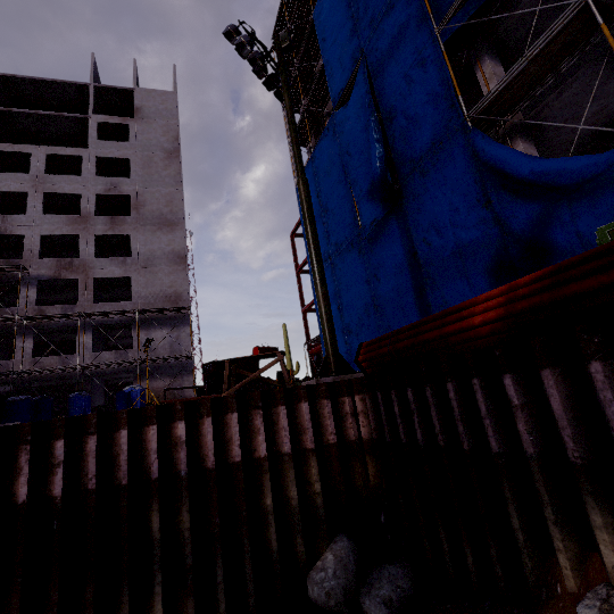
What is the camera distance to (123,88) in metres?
35.1

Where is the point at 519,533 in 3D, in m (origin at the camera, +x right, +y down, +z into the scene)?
(2.43, 2.60, 4.45)

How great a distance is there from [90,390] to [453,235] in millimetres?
27084

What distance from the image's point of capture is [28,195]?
96.1 feet

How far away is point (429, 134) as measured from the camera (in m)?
14.0

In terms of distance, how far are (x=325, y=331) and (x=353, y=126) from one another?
1422cm

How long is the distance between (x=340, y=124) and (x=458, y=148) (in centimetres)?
963

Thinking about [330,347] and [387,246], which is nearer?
[330,347]

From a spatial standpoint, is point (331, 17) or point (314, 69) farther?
point (314, 69)

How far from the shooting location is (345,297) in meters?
21.8

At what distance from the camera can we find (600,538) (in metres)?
3.62

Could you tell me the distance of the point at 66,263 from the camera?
28820 millimetres

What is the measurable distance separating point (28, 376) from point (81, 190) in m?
16.2

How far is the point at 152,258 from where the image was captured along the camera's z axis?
31.2 metres

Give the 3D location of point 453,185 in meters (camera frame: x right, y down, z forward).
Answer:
(5.23, -4.38, 13.14)

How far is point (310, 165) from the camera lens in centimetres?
2541

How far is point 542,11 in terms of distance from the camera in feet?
42.0

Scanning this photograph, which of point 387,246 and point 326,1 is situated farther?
point 326,1

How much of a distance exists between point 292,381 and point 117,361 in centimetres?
1308

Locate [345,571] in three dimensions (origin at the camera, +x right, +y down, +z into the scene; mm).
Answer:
(606, 4289, 6198)

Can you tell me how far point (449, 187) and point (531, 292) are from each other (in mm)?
10309

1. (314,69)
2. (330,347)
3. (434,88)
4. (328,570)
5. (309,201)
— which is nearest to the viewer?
(328,570)

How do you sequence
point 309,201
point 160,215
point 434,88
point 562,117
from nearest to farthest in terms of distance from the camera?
point 309,201 < point 562,117 < point 434,88 < point 160,215
